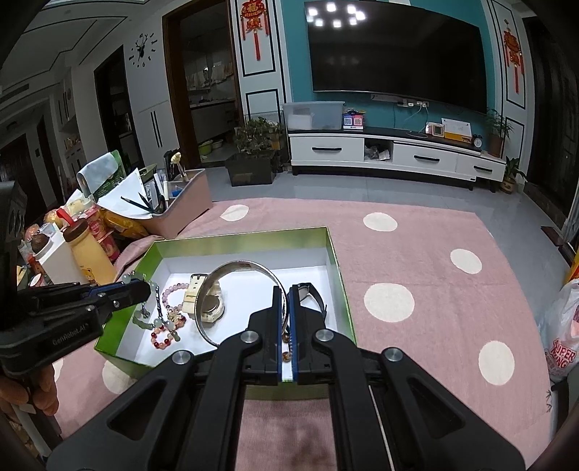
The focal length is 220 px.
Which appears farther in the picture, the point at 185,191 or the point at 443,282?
the point at 185,191

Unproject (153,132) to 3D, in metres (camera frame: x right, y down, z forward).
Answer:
(-1.703, -1.324, 2.272)

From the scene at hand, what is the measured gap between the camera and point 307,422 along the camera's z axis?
16.0 cm

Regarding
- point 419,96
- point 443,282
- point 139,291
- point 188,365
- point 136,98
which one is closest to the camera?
point 188,365

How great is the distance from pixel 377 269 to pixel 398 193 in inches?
54.90

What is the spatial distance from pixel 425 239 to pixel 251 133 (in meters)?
1.788

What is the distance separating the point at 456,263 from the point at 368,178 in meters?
1.561

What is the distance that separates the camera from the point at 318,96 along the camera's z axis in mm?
1686

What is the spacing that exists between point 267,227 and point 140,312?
32.0cm

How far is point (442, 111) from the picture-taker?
139.2cm

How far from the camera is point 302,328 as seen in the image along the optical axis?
0.087 meters

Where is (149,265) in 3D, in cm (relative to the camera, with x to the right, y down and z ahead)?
(-21.1, 4.7, 29.5)

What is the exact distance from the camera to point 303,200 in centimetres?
50.9

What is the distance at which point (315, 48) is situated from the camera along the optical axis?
137.6 centimetres

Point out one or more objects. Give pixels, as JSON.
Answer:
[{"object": "silver bangle", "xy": [239, 263]}, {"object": "plastic bag", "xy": [565, 326]}]

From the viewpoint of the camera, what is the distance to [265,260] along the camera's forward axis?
333 mm

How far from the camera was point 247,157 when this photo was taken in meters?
1.733

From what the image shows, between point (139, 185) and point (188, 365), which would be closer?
point (188, 365)
